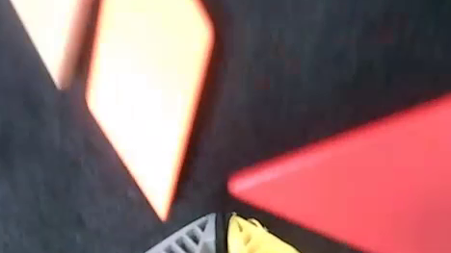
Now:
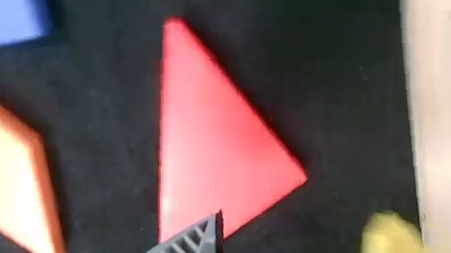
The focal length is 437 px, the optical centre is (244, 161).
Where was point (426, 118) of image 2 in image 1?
out of view
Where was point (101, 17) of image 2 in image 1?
out of view
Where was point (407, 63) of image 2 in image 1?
out of view
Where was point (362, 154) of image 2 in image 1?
out of view
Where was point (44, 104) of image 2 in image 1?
out of view
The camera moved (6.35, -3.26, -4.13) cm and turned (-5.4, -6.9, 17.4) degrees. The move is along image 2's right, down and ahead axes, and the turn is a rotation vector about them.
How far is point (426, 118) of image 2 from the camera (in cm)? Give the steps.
Match in image 1: out of view, so can't triangulate
Estimated depth ~ 14.0 cm
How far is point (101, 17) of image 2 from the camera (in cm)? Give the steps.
Match in image 1: out of view, so can't triangulate
Estimated depth ~ 13.4 cm
